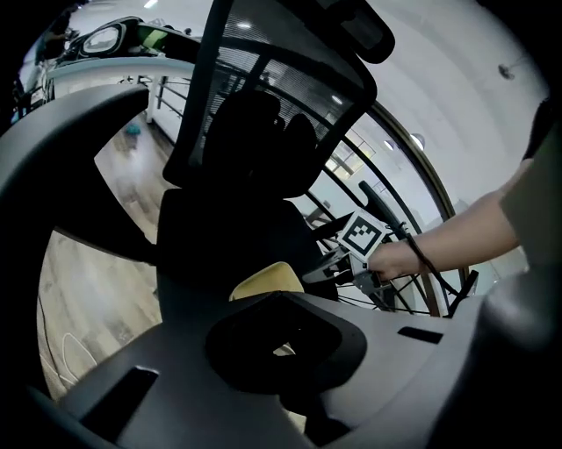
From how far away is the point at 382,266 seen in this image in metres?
0.19

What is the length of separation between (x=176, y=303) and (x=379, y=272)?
370 mm

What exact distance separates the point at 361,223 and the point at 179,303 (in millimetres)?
345

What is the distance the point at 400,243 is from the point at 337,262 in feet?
0.40

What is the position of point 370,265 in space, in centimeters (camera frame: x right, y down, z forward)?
(15.3, 6.6, 19.6)

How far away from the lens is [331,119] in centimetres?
36.5

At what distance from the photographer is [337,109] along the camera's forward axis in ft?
1.13

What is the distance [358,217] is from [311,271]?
0.14 meters

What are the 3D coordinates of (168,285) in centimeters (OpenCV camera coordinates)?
(-20.4, 10.8, 18.8)

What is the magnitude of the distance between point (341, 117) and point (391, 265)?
476 millimetres

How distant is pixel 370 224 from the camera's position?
193 mm

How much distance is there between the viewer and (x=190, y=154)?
1.001 ft

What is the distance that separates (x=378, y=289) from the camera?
0.21m

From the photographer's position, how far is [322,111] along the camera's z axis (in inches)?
13.72

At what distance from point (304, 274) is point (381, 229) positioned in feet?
0.59

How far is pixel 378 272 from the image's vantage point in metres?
0.20

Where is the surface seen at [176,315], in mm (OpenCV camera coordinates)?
(-178, 154, 168)

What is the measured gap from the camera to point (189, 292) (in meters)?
0.20
